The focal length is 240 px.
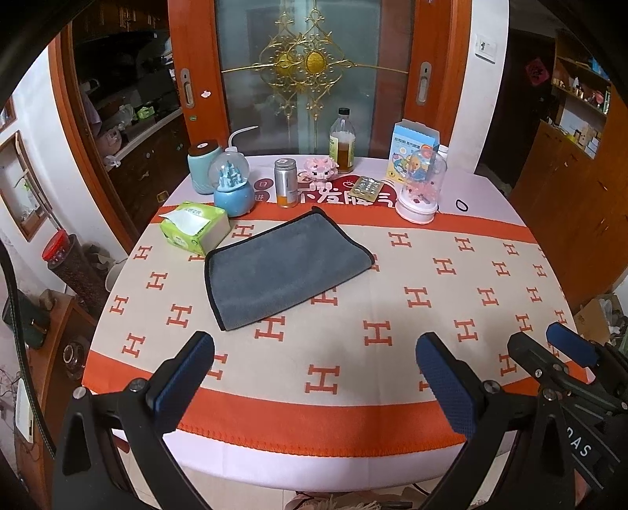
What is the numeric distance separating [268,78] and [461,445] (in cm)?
102.1

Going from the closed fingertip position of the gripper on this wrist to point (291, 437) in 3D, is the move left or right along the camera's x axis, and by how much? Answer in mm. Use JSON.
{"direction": "left", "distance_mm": 29}

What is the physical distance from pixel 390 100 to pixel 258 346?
81.7 cm

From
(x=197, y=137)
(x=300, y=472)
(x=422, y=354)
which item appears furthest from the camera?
(x=197, y=137)

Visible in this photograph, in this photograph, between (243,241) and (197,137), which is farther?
(197,137)

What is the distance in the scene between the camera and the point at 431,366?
93mm

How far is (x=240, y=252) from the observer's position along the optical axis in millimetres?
469

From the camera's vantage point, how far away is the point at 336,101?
0.660 metres

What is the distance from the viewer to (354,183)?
65.0 centimetres

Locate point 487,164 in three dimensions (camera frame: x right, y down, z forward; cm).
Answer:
(235.7, -136.1, 241.9)

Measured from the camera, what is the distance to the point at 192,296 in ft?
1.354

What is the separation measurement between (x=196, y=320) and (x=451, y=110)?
3.089ft

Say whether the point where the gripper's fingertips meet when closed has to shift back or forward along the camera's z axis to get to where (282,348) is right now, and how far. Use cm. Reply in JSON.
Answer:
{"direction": "forward", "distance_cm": 22.5}

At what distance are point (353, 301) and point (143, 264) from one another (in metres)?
0.472

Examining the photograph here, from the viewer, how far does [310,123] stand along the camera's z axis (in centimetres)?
73.9

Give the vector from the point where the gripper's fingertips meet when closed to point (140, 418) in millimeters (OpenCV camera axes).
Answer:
(-55, 14, -79)

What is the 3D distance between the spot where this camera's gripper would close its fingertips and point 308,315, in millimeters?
267

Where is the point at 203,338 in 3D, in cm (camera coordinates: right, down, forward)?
(-5.1, 3.4, 10.2)

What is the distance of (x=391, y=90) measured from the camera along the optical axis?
0.610 meters

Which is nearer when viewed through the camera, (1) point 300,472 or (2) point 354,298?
(1) point 300,472

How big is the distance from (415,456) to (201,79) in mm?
1081

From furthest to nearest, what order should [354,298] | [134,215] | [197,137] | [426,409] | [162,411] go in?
1. [134,215]
2. [197,137]
3. [354,298]
4. [426,409]
5. [162,411]

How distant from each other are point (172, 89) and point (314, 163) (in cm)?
195.3

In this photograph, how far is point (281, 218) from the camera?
54.8 centimetres

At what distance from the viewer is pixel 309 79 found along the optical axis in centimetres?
59.6

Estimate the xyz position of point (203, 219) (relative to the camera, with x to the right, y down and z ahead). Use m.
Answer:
(-0.224, -0.095, 0.457)

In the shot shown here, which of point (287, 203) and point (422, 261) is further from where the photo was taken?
point (287, 203)
